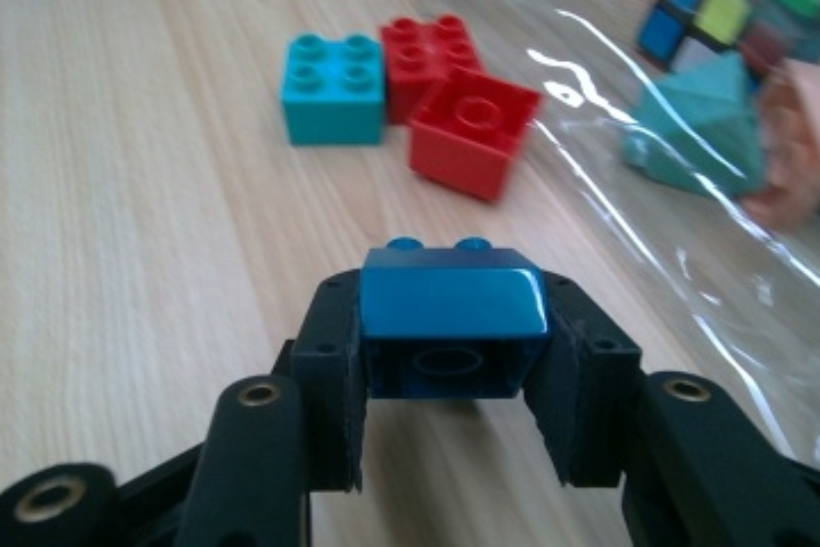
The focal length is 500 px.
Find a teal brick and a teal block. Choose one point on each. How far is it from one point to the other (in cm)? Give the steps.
Teal brick: pixel (333, 90), depth: about 15.4 cm
Teal block: pixel (695, 137), depth: about 14.7 cm
Offset across the image: about 11.0 cm
Depth offset = 15.4 - 14.7 = 0.7 cm
Straight-line distance = sqrt(offset across the image^2 + depth offset^2) = sqrt(11.0^2 + 0.7^2) = 11.0 cm
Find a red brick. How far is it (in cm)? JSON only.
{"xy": [474, 131], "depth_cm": 14.3}
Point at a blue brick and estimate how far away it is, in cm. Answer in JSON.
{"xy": [452, 295], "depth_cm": 8.4}
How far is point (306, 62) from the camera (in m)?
0.160
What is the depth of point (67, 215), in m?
0.149
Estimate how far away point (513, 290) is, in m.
0.084
